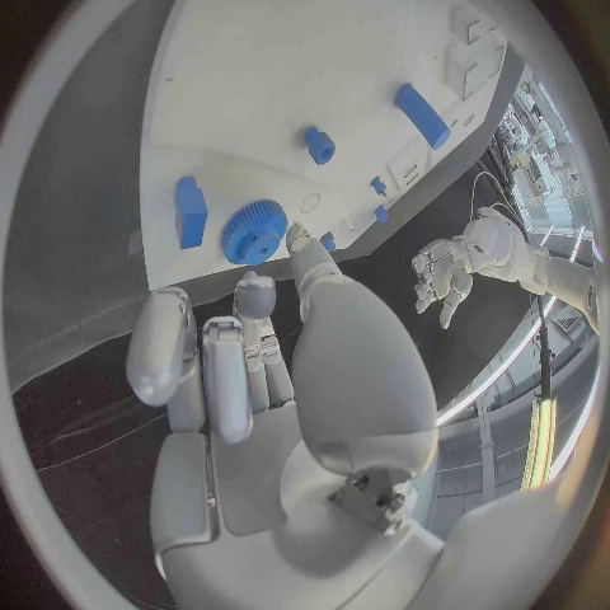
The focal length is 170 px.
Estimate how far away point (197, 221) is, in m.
0.069
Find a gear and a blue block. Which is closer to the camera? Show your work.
Gear: pixel (253, 235), depth ≈ 12.3 cm
Blue block: pixel (191, 210), depth ≈ 6.4 cm
Depths: 6.4 < 12.3
Closer to the camera: blue block
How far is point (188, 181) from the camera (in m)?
0.069
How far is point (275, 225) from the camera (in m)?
0.135
